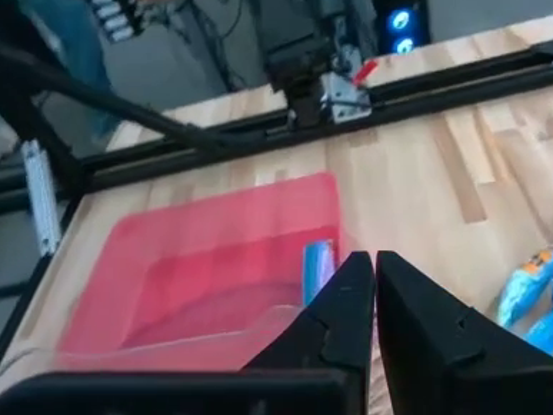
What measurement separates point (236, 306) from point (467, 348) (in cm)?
43.2

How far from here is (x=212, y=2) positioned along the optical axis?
1739 millimetres

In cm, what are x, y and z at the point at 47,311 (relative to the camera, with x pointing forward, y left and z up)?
(57.5, 26.0, -11.9)

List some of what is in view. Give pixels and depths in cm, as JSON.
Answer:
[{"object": "table", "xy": [455, 171], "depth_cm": 51.4}]

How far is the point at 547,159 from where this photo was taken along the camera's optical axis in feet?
1.57

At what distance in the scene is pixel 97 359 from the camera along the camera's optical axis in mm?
391

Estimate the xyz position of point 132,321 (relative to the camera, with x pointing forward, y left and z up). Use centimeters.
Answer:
(51.4, 14.8, -11.9)

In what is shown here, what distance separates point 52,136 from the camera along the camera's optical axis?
66.5 cm

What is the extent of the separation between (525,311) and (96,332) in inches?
15.28

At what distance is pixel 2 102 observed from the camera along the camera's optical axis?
618mm

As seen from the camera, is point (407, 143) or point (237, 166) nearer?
point (407, 143)

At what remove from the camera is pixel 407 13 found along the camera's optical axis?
179.4 cm

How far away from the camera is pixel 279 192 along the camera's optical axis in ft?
1.66

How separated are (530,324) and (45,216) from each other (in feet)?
1.96

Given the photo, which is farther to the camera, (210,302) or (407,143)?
(407,143)

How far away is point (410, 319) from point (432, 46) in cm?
73.4

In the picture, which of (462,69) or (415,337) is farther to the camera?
(462,69)

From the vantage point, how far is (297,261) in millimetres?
496
